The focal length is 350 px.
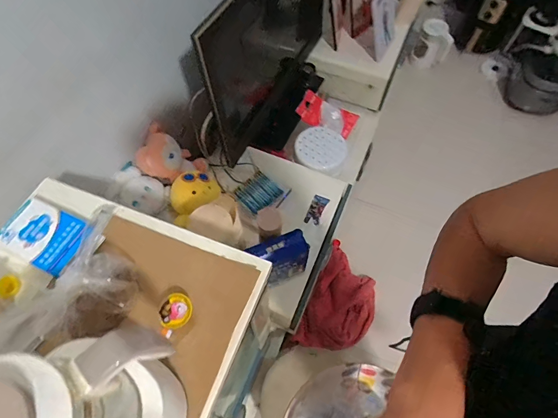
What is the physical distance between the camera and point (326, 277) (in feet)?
4.123

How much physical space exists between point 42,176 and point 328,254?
789 mm

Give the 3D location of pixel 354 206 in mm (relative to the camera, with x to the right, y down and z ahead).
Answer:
(312, -9, 1458)

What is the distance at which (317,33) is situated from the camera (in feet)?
4.938

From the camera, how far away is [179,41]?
3.455ft

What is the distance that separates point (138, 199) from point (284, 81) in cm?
76.7

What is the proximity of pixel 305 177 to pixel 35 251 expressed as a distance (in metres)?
0.834

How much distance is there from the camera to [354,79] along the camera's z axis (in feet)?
4.818

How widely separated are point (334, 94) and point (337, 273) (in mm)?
788

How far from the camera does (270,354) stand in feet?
3.744

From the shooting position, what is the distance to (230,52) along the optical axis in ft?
4.220

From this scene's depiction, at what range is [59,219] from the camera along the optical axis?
1.766 ft

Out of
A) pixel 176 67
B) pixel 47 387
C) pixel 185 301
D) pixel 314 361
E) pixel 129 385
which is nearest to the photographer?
pixel 47 387

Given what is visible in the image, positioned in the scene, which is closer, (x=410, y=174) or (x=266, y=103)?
(x=266, y=103)

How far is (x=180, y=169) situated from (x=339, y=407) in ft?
2.801

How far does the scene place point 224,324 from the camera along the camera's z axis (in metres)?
0.512

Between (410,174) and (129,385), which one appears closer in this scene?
(129,385)

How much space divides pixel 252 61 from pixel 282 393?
1.144 meters

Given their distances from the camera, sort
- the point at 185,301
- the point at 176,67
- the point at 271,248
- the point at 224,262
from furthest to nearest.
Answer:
the point at 176,67
the point at 271,248
the point at 224,262
the point at 185,301

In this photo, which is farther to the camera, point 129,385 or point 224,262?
point 224,262

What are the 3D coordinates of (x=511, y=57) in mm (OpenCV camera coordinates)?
(1188, -775, 1813)

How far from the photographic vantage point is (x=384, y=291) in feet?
4.361

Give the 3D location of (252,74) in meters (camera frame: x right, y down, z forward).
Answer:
(-0.100, -0.513, 1.350)
